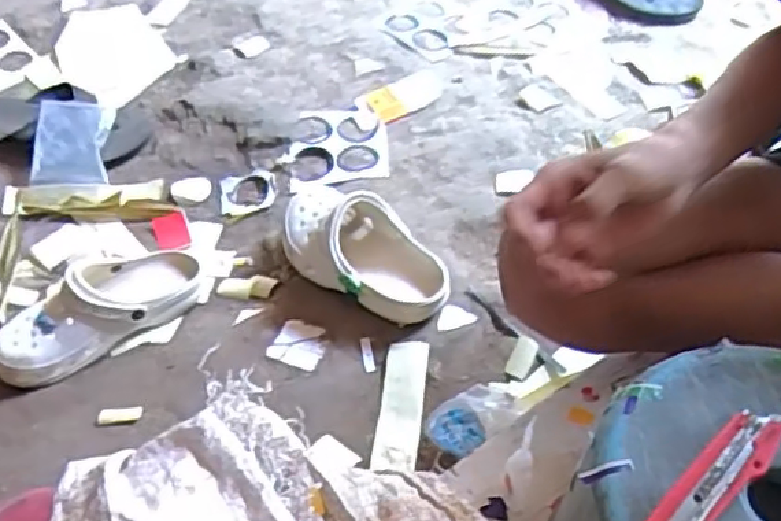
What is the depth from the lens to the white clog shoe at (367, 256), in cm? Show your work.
Edge pixels: (285, 209), (450, 293)
Actual size across the view ≈ 21.4 cm
Size in the image = √((450 − 285)² + (293 − 209)²) = 185 px
Focal length ≈ 800 px
Distance from the camera = focal length × actual size ÷ size in the image = 800 × 21.4 ÷ 185 = 92.5 cm
